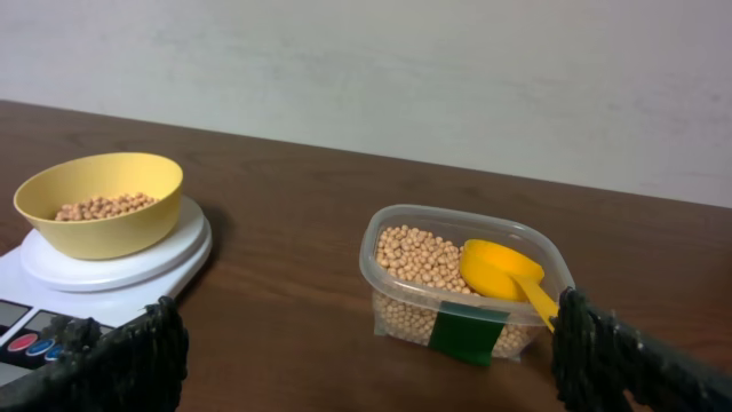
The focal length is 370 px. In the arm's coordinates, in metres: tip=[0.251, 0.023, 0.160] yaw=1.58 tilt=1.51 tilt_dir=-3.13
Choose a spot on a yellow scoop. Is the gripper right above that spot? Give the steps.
Yellow scoop: at (501, 274)
Going straight down, the gripper lands: below the picture
Gap right in the picture ~ 0.106 m
Gap up in the picture ~ 0.148 m
Picture right, in the arm's axes = (cos(yaw), sin(yaw)) = (cos(1.58), sin(1.58)) = (-0.009, 1.000)
Picture up, in the arm's axes = (-sin(yaw), cos(yaw)) = (-1.000, -0.009)
Move = gap right * picture right + gap up * picture up = 0.106 * (-0.009, 1.000) + 0.148 * (-1.000, -0.009) = (-0.149, 0.105) m
Goal = tip + move = (0.251, 0.023) + (-0.149, 0.105) = (0.102, 0.128) m
Distance to move = sqrt((-0.149)**2 + 0.105**2) = 0.182 m
Lined up (within 0.02 m)? 0.182 >= 0.02, so no
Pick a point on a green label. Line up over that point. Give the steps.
Green label: at (463, 338)
Going straight down, the gripper lands: below the picture
Gap right in the picture ~ 0.083 m
Gap up in the picture ~ 0.126 m
Picture right, in the arm's axes = (cos(yaw), sin(yaw)) = (cos(1.58), sin(1.58)) = (-0.009, 1.000)
Picture up, in the arm's axes = (-sin(yaw), cos(yaw)) = (-1.000, -0.009)
Move = gap right * picture right + gap up * picture up = 0.083 * (-0.009, 1.000) + 0.126 * (-1.000, -0.009) = (-0.127, 0.082) m
Goal = tip + move = (0.251, 0.023) + (-0.127, 0.082) = (0.124, 0.105) m
Distance to move = sqrt((-0.127)**2 + 0.082**2) = 0.151 m
Lined up already (within 0.02 m)? 0.151 >= 0.02, so no
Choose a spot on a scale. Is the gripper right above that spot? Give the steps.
Scale: at (54, 285)
Going straight down, the gripper lands: below the picture
Gap right in the picture ~ -0.230 m
Gap up in the picture ~ 0.149 m
Picture right, in the arm's axes = (cos(yaw), sin(yaw)) = (cos(1.58), sin(1.58)) = (-0.009, 1.000)
Picture up, in the arm's axes = (-sin(yaw), cos(yaw)) = (-1.000, -0.009)
Move = gap right * picture right + gap up * picture up = -0.230 * (-0.009, 1.000) + 0.149 * (-1.000, -0.009) = (-0.147, -0.231) m
Goal = tip + move = (0.251, 0.023) + (-0.147, -0.231) = (0.104, -0.208) m
Distance to move = sqrt((-0.147)**2 + (-0.231)**2) = 0.274 m
Lined up (within 0.02 m)? 0.274 >= 0.02, so no
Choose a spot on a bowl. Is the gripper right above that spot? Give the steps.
Bowl: at (110, 175)
Going straight down, the gripper lands: below the picture
Gap right in the picture ~ -0.234 m
Gap up in the picture ~ 0.246 m
Picture right, in the arm's axes = (cos(yaw), sin(yaw)) = (cos(1.58), sin(1.58)) = (-0.009, 1.000)
Picture up, in the arm's axes = (-sin(yaw), cos(yaw)) = (-1.000, -0.009)
Move = gap right * picture right + gap up * picture up = -0.234 * (-0.009, 1.000) + 0.246 * (-1.000, -0.009) = (-0.244, -0.236) m
Goal = tip + move = (0.251, 0.023) + (-0.244, -0.236) = (0.007, -0.213) m
Distance to move = sqrt((-0.244)**2 + (-0.236)**2) = 0.339 m
Lined up (within 0.02 m)? 0.339 >= 0.02, so no
